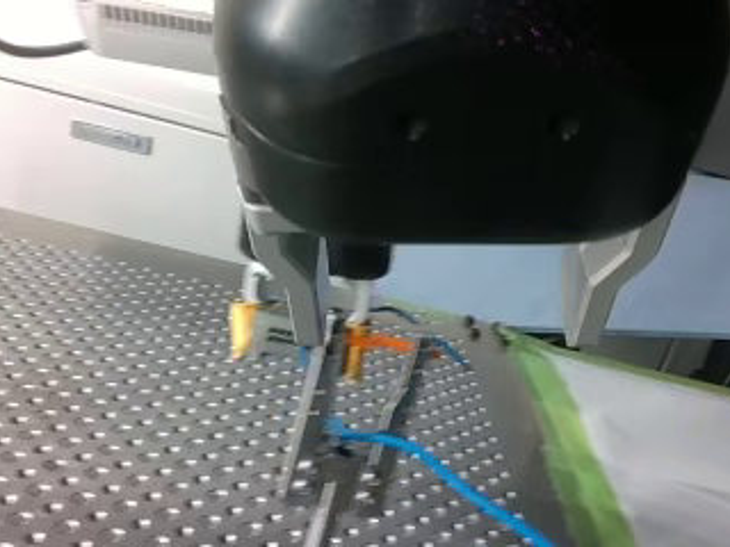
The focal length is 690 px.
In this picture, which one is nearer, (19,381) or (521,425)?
(19,381)

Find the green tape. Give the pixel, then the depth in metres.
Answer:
(571,454), 0.484 metres

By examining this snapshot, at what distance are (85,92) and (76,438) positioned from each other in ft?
2.674

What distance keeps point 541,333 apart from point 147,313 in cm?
39.5

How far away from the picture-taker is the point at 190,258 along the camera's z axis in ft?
2.126

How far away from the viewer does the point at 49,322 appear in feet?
1.572

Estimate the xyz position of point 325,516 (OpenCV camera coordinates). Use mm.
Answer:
(-12, 75, 212)

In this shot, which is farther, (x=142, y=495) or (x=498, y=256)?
(x=498, y=256)

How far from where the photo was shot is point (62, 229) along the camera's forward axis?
0.638 meters

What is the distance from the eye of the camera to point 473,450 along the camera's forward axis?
457 millimetres

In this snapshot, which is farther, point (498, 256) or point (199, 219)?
point (199, 219)

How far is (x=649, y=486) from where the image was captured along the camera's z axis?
1.561 feet

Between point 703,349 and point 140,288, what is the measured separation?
100.9cm

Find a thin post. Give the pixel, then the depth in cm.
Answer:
[299,429], 20.0 cm

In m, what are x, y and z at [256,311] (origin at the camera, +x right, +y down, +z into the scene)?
(-0.052, 0.018, 0.333)

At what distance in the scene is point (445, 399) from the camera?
0.510 m

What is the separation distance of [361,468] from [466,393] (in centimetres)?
33.6

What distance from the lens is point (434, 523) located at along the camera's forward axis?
0.376m

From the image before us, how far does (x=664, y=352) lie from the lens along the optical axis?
1.196 metres
